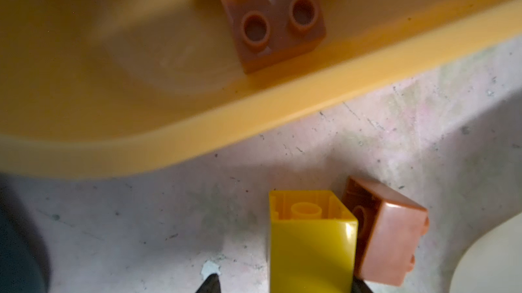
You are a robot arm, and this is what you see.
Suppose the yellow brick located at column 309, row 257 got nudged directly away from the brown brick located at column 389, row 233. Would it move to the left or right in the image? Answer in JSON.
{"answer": "left"}
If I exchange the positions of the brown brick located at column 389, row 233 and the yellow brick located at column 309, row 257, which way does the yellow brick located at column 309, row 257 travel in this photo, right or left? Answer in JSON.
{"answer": "right"}
